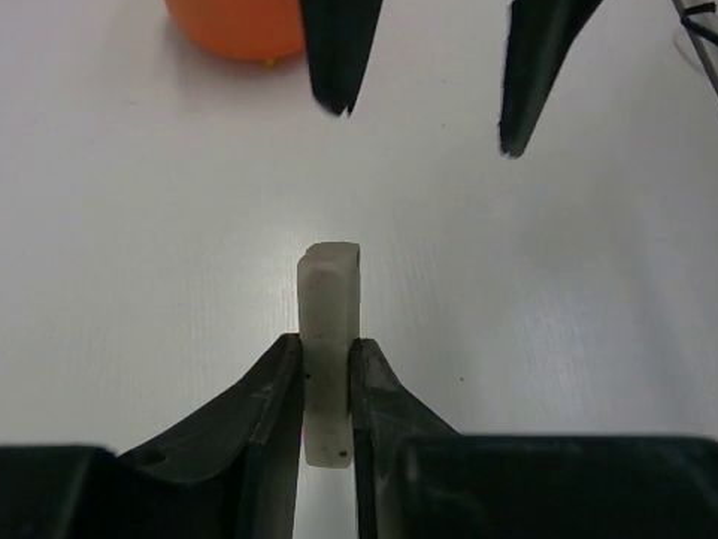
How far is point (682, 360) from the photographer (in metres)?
0.39

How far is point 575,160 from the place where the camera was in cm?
45.3

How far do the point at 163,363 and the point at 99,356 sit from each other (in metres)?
0.04

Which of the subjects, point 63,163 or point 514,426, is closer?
point 514,426

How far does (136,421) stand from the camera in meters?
0.34

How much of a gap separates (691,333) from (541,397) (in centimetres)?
11.9

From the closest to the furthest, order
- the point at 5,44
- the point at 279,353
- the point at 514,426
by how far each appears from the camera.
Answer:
the point at 279,353, the point at 514,426, the point at 5,44

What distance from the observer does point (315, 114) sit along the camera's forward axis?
1.495 ft

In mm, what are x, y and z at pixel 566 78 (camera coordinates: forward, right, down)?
(488, 172, -158)

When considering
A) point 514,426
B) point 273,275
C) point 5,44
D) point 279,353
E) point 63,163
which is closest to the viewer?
point 279,353

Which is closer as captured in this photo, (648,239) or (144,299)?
(144,299)

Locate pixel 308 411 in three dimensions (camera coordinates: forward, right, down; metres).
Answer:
(0.137, -0.012, 0.034)

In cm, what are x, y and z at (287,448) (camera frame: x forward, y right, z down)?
(11.0, -1.4, 3.4)

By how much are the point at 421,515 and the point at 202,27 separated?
0.45 meters

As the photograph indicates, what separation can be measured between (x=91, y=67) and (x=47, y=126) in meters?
0.06

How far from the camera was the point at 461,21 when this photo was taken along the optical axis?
511mm

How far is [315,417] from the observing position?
0.14m

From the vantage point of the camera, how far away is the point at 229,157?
1.420 feet

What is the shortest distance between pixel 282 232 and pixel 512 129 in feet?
1.00

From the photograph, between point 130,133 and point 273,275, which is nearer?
point 273,275

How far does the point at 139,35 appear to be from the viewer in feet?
1.58

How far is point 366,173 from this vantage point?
17.09 inches

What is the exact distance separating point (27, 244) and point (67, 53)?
17.4 cm
